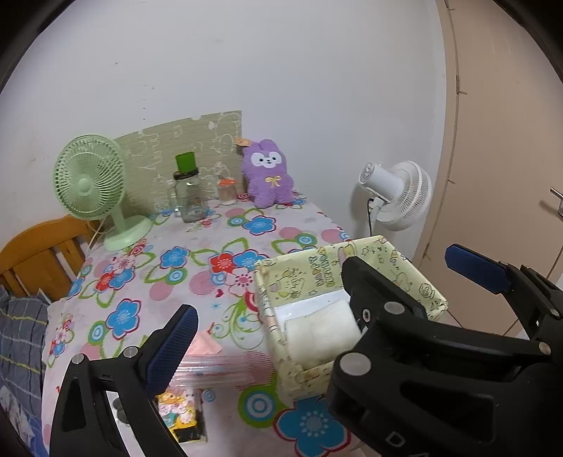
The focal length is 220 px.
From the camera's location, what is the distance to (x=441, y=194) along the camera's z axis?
0.960 meters

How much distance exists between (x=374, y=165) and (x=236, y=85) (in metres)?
0.523

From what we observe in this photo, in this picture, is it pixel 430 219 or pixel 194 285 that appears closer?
pixel 194 285

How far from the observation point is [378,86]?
631 millimetres

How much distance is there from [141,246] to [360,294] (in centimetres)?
56.3

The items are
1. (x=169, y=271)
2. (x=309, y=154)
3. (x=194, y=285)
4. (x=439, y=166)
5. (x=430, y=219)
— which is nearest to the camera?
(x=194, y=285)

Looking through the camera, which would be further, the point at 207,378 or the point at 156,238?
the point at 156,238

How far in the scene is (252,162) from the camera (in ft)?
1.936

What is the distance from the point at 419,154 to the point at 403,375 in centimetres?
118.8

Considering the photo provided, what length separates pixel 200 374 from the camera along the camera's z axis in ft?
0.670

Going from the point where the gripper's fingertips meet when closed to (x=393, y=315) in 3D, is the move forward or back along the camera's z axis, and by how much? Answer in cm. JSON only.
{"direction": "back", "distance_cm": 7.1}

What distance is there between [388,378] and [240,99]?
2.325 ft

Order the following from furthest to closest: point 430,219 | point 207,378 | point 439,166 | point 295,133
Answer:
point 430,219 → point 439,166 → point 295,133 → point 207,378

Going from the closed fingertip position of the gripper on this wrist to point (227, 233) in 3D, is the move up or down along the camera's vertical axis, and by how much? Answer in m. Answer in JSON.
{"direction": "up", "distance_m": 0.063}

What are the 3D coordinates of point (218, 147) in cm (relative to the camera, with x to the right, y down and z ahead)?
(-20.3, -30.8, 60.5)

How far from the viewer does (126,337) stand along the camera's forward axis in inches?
10.31

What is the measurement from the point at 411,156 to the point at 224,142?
86.9 cm

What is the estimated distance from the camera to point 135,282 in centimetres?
36.8

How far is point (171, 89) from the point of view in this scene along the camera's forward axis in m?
0.444

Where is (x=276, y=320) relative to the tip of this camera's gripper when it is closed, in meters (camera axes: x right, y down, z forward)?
(-0.007, 0.035, 0.064)

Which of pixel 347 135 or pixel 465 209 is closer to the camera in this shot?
pixel 347 135

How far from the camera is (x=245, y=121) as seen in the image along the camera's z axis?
0.587 metres

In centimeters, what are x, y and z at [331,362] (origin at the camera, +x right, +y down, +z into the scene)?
(3.9, 9.5, 15.5)

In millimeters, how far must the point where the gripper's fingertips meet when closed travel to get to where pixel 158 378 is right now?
85

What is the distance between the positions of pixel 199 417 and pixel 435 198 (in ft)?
4.465

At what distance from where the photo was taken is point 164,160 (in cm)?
56.0

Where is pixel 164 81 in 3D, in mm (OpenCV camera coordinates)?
(-348, -480, 419)
